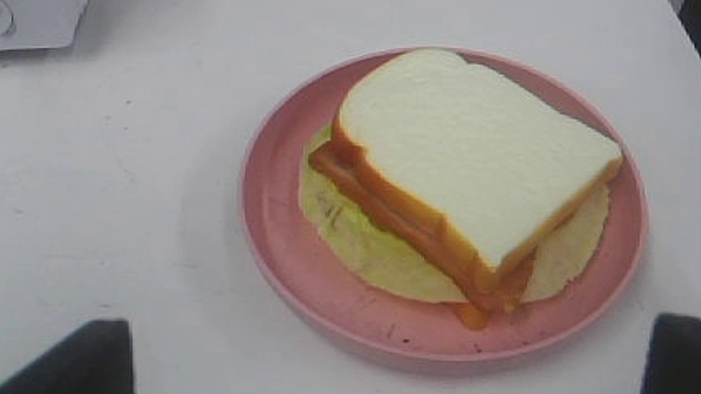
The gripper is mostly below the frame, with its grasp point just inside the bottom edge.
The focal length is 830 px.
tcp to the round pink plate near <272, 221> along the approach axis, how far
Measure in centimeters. 29.3 cm
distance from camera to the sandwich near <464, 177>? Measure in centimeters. 40.0 cm
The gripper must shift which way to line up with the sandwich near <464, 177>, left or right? right
